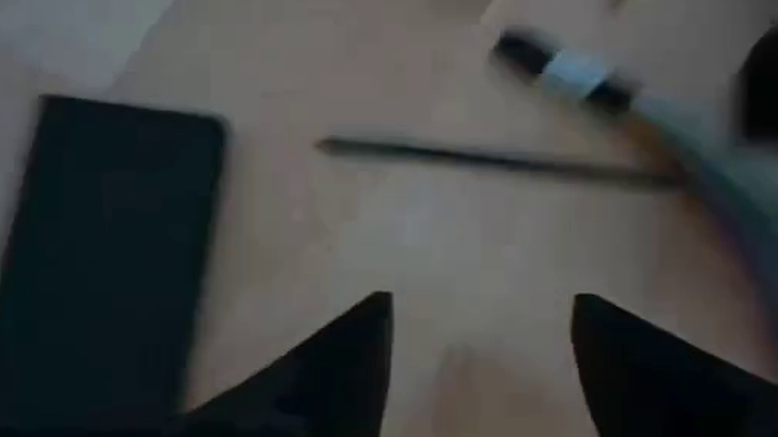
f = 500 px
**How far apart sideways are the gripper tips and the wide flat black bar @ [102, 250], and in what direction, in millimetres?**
106 mm to the left

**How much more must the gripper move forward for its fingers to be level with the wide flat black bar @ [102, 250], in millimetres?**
35 mm

